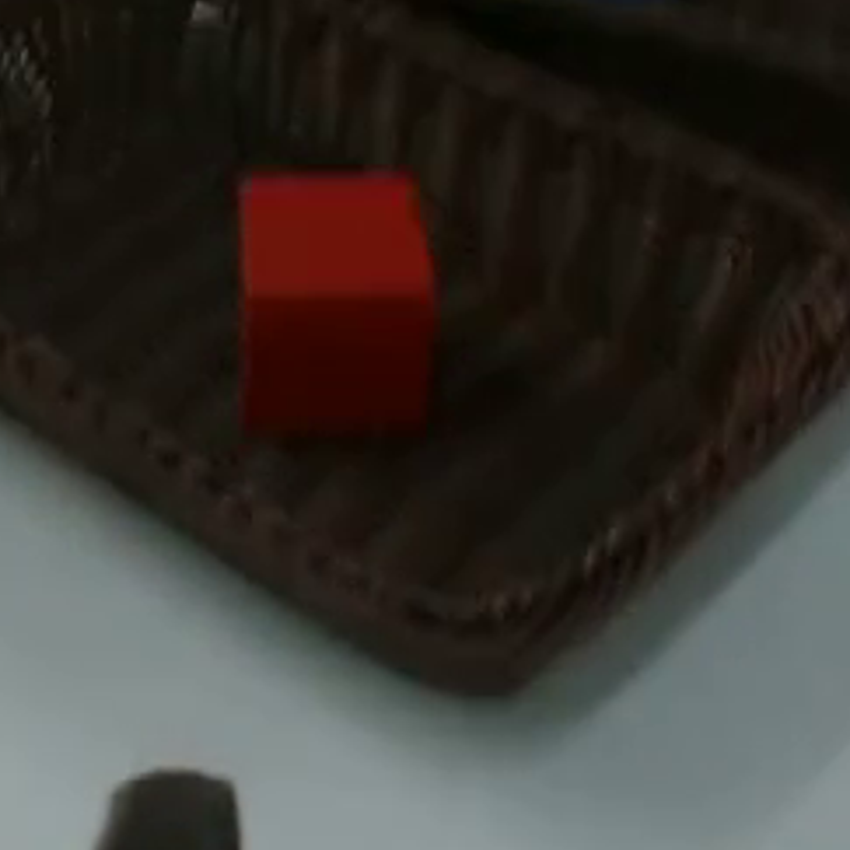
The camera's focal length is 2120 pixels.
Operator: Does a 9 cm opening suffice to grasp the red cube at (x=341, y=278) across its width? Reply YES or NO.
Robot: YES.
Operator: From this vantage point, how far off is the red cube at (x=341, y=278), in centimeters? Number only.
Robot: 54.5
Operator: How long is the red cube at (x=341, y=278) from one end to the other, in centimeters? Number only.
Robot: 7.0
